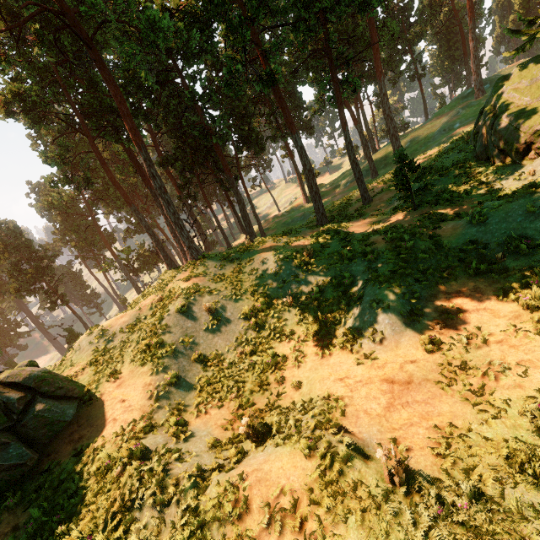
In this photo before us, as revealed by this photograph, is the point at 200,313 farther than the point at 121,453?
Yes

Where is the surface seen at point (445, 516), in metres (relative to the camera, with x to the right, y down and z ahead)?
(2.71, 3.80, 4.16)

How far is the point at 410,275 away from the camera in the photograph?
33.1 feet

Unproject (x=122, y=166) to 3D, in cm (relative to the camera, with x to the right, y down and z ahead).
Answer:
(-2280, -1601, 4181)

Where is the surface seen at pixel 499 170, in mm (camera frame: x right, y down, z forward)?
(11514, -5025, 13570)

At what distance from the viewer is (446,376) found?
6758mm

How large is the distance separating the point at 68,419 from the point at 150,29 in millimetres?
18668

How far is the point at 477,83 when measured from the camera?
121 ft

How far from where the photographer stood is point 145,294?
1953 centimetres

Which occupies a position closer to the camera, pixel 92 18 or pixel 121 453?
pixel 121 453

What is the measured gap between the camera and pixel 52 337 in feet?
226

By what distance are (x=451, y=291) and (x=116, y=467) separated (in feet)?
38.3

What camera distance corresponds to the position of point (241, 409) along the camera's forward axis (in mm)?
9336

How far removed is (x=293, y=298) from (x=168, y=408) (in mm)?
7112

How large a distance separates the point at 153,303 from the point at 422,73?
73866mm

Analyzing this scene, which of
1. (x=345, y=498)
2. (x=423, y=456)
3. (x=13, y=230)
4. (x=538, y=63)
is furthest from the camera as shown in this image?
(x=13, y=230)

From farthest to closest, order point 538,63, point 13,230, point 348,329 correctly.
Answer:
point 13,230 > point 538,63 > point 348,329

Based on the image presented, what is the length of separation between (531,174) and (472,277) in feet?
22.2

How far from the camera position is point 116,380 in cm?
1203

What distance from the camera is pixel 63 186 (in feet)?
84.6

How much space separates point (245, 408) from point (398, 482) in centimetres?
567

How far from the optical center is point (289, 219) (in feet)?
136

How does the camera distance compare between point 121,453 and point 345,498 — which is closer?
point 345,498
